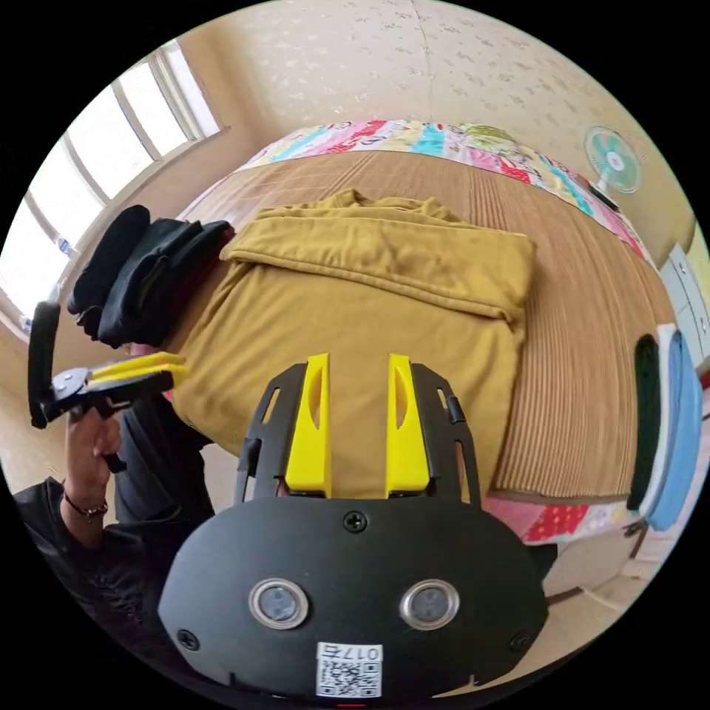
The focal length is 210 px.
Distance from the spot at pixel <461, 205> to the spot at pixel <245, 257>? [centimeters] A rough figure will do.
around 46 centimeters
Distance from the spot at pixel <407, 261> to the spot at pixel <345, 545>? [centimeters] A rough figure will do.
around 30 centimeters
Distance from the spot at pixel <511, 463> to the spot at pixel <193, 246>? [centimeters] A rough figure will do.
around 62 centimeters
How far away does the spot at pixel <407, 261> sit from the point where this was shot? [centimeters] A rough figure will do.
around 26 centimeters
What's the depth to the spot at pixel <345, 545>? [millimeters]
around 39 millimeters
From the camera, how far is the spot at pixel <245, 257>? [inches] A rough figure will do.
around 12 inches
